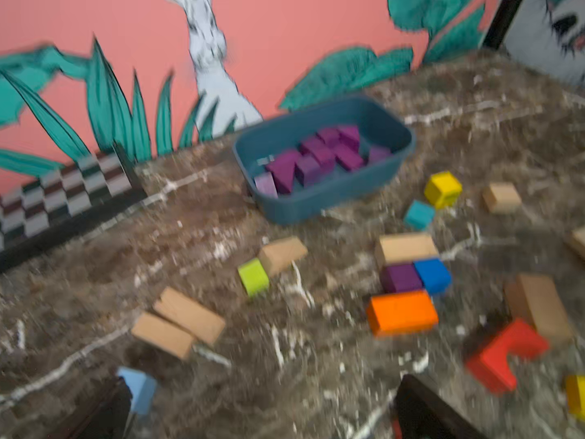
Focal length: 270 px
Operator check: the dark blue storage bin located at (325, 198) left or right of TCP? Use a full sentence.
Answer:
For alignment with the dark blue storage bin located at (325, 198), the direction of travel is right.
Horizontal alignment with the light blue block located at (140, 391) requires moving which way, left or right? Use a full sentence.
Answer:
From the hand's current position, the light blue block located at (140, 391) is to the left.
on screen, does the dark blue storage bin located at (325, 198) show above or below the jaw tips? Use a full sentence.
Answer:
In the picture, the dark blue storage bin located at (325, 198) is above the jaw tips.
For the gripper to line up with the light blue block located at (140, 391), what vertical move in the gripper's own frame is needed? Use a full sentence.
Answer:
Measured in the wrist cam image, the light blue block located at (140, 391)'s vertical distance from the end effector's aim line is 157 mm down.
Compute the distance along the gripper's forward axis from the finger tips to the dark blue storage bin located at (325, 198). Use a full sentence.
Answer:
The gripper's remaining advance to be level with the dark blue storage bin located at (325, 198) is 288 mm.
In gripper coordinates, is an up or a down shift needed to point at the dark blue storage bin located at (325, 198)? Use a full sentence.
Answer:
In the tool frame, the vertical direction toward the dark blue storage bin located at (325, 198) is down.
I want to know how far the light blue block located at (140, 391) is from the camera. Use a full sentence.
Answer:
The distance between the lens and the light blue block located at (140, 391) is 263 mm.
